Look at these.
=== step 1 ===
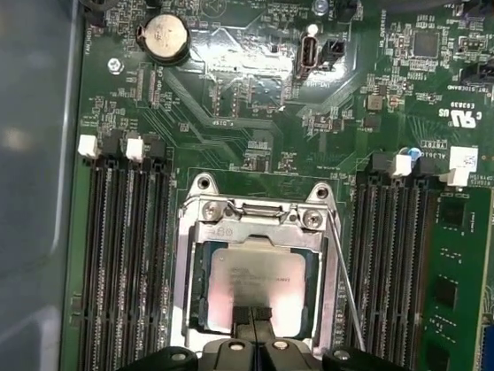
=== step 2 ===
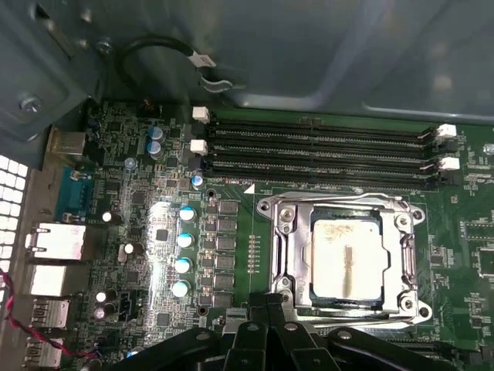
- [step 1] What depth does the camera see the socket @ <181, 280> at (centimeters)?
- 16.3 centimetres
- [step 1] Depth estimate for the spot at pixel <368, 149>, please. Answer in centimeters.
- 16.8 centimetres
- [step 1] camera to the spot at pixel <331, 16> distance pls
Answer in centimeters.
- 16.7 centimetres
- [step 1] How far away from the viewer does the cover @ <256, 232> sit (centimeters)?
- 15.9 centimetres
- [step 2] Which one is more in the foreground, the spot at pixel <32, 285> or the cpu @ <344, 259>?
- the spot at pixel <32, 285>
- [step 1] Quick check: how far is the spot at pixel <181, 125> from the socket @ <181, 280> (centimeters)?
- 7.3 centimetres
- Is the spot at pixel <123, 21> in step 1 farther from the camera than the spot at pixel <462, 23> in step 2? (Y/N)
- Y
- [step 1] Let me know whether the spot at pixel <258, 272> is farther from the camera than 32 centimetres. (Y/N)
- N
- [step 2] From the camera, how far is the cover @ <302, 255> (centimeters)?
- 17.2 centimetres
